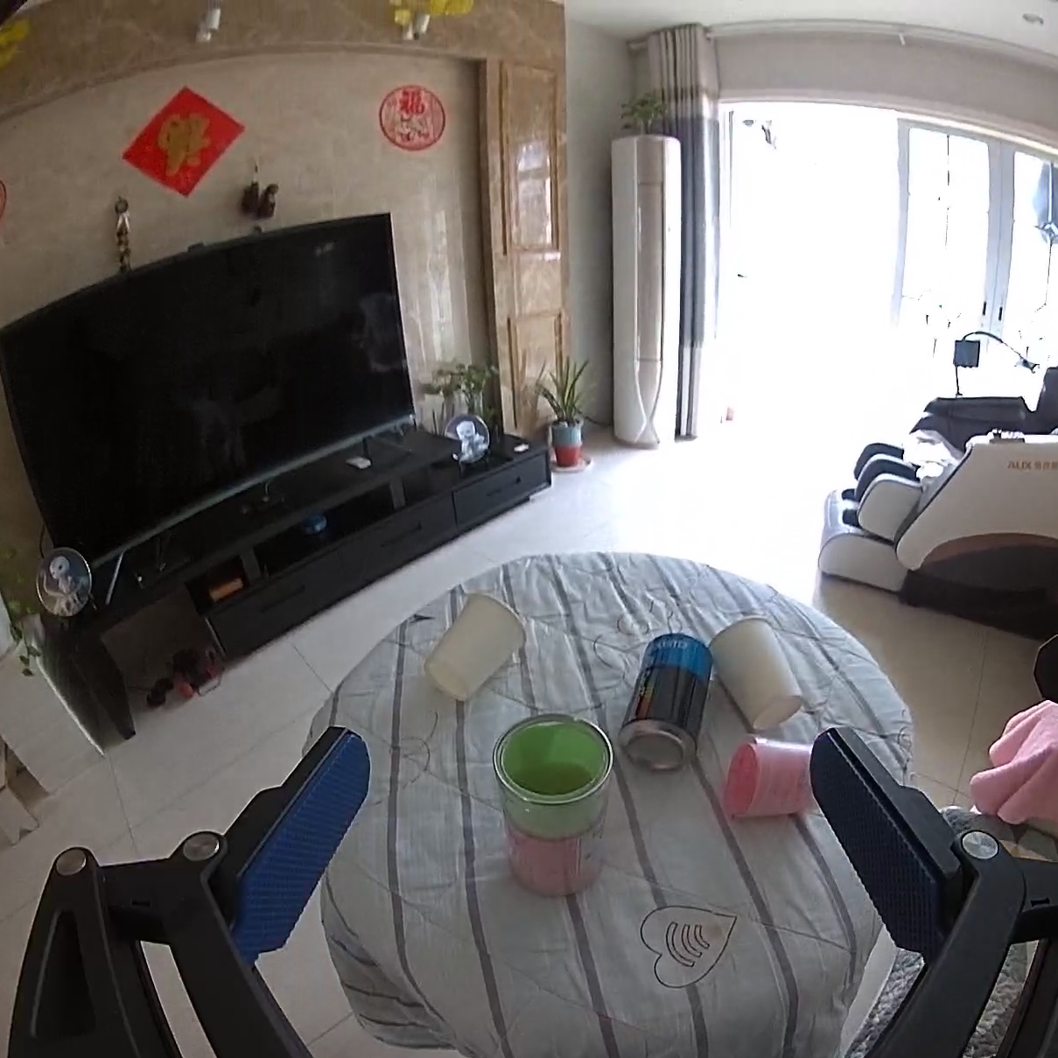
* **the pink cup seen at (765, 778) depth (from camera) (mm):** 362
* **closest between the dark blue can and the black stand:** dark blue can
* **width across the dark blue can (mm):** 61
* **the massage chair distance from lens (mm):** 1261
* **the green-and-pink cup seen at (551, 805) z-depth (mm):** 277
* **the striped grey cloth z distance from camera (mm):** 283
